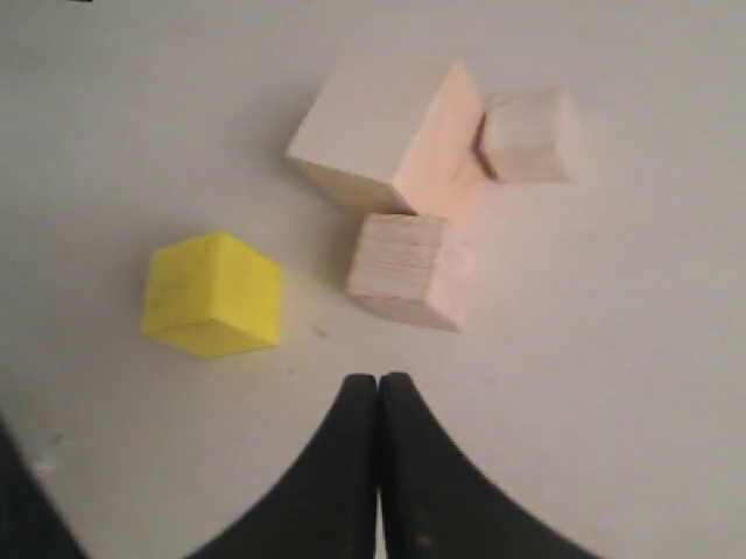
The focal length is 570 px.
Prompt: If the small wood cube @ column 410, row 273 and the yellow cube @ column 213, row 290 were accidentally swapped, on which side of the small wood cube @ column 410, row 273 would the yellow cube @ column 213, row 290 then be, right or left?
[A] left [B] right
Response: [B]

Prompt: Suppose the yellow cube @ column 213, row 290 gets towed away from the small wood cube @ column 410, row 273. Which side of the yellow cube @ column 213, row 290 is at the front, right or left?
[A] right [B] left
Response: [B]

